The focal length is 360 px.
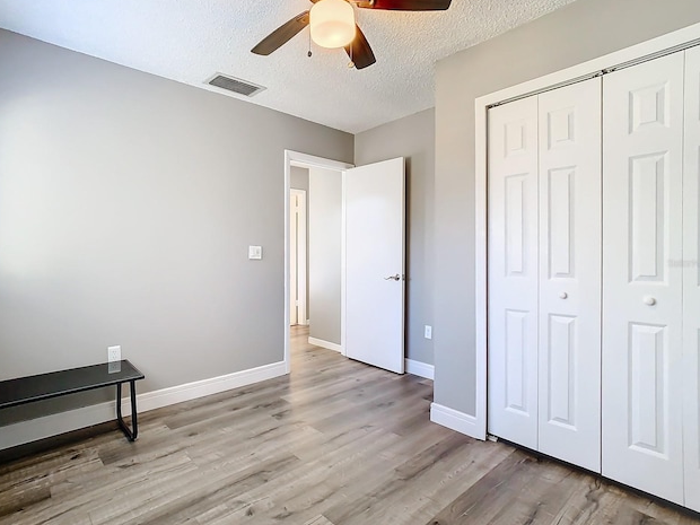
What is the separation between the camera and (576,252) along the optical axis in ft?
6.32

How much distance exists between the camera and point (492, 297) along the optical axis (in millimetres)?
2260

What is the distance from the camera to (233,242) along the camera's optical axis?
10.3 feet

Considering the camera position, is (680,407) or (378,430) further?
(378,430)

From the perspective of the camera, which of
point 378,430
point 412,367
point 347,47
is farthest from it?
point 412,367

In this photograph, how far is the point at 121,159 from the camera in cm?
255

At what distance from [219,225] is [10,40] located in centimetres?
164

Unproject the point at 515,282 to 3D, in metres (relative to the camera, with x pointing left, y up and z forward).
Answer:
(-0.99, -0.12, 2.17)

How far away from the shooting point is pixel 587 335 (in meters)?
1.89

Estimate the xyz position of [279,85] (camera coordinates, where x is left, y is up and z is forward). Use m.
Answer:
(0.56, 1.41, 2.86)

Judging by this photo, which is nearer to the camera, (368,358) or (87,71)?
(87,71)

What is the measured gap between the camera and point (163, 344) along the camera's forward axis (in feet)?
9.04

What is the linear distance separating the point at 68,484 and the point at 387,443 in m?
1.72

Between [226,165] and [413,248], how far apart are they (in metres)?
1.90

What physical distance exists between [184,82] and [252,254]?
1.47 m

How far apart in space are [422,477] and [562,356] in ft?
3.29

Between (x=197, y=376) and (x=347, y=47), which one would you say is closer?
(x=347, y=47)

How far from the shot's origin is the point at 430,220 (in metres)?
3.43

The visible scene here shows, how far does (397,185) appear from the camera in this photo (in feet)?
11.6

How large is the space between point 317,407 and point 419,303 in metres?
1.40

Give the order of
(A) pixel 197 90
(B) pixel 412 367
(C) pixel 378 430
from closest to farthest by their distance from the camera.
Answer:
(C) pixel 378 430 < (A) pixel 197 90 < (B) pixel 412 367

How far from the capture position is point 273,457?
6.76ft

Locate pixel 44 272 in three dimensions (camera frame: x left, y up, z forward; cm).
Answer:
(192, -6, 226)
